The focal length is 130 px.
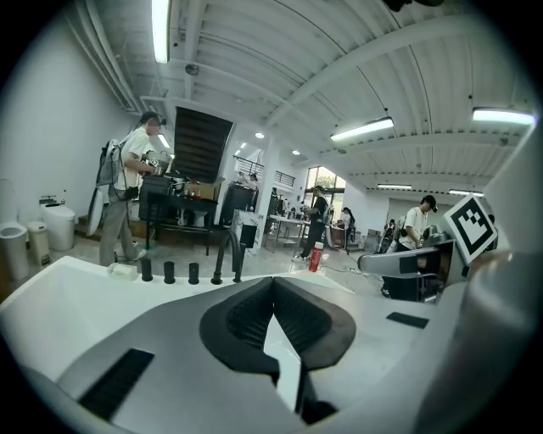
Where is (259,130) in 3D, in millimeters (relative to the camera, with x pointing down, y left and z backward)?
(-2145, 344, -2903)

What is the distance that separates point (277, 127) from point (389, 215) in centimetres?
677.3

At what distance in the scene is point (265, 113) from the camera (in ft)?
8.447

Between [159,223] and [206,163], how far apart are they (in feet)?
8.605

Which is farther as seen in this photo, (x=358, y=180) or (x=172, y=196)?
(x=358, y=180)

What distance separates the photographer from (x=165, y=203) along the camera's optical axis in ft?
5.522

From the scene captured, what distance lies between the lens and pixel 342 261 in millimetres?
3412

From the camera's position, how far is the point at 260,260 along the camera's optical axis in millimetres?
2497

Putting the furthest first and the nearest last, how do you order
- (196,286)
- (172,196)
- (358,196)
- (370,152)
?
(358,196) > (370,152) > (172,196) > (196,286)

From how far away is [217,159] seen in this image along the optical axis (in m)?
3.768

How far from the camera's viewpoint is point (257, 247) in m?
2.657

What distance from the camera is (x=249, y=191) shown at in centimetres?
318.3

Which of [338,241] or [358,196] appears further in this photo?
[358,196]

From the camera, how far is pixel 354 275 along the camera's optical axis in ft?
8.134

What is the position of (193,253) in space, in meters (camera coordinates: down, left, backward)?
(0.696, 1.437, -2.048)

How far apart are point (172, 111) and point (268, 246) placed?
4365 mm

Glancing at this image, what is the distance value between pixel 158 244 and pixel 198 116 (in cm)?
310.3

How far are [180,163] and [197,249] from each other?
305.3 cm

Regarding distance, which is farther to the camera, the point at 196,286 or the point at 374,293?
the point at 374,293

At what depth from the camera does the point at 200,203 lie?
1952mm

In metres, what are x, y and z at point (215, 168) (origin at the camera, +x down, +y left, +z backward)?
(-1.587, 1.972, -4.037)

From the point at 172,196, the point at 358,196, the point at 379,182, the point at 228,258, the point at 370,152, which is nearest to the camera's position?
the point at 172,196

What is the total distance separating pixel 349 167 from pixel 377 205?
3.083 metres
